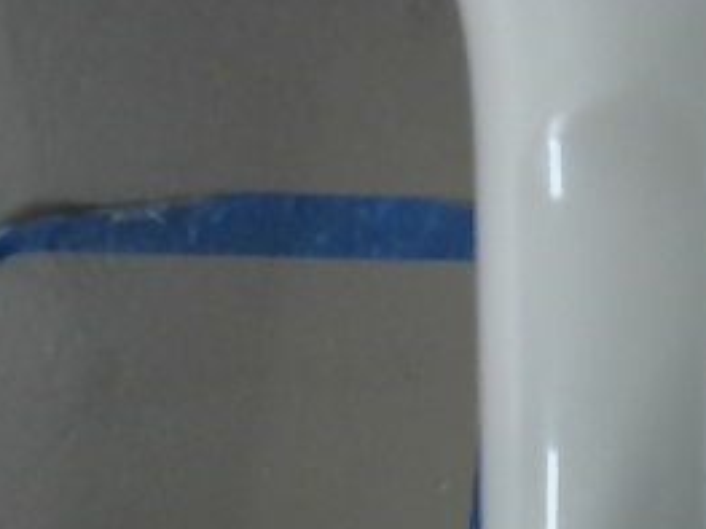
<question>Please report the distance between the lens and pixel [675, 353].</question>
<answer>It's 4.3 in away.</answer>
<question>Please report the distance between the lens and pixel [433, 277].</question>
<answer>It's 7.1 in away.</answer>
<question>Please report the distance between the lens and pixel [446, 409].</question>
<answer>It's 7.6 in away.</answer>
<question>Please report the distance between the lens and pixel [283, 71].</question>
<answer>It's 6.6 in away.</answer>
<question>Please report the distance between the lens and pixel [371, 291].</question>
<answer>It's 7.2 in away.</answer>
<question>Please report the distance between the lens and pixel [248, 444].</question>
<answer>It's 7.6 in away.</answer>
